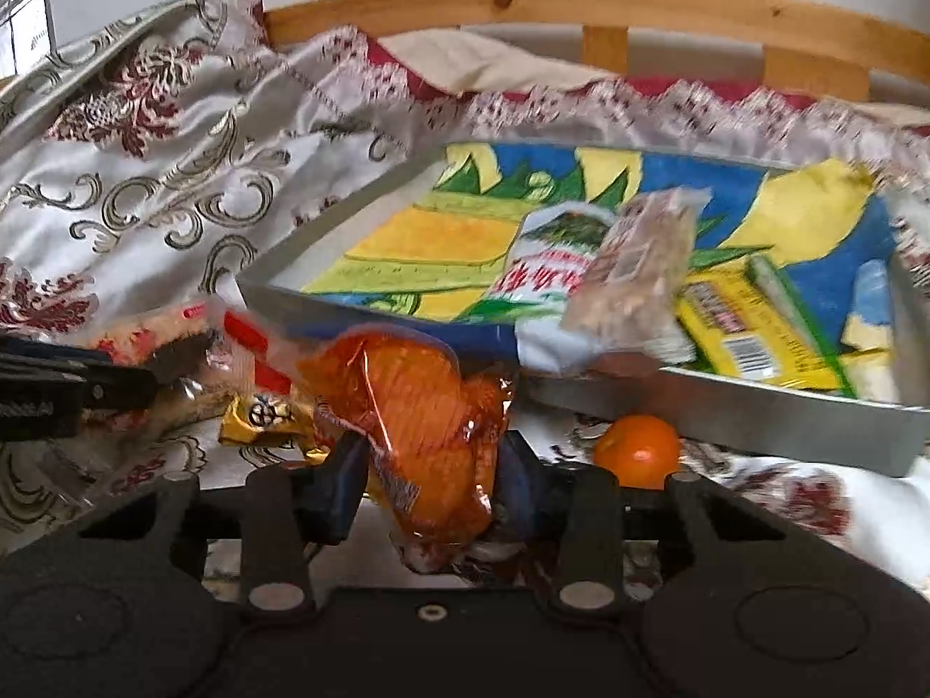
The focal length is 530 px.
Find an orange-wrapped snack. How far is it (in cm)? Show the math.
Pixel: (432, 424)
Edges: (368, 329), (490, 508)
Size in the image = sqrt((490 - 368)**2 + (508 - 329)**2) = 217 px
True size ~ 5.9 cm
Depth = focal length * true size / size in the image = 530 * 5.9 / 217 = 14.4 cm
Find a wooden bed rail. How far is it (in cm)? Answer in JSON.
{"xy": [822, 50], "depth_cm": 36.1}
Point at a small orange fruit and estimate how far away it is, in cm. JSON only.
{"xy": [640, 447], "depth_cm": 17.1}
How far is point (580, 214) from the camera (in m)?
0.315
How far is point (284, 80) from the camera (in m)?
0.459
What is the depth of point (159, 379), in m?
0.212
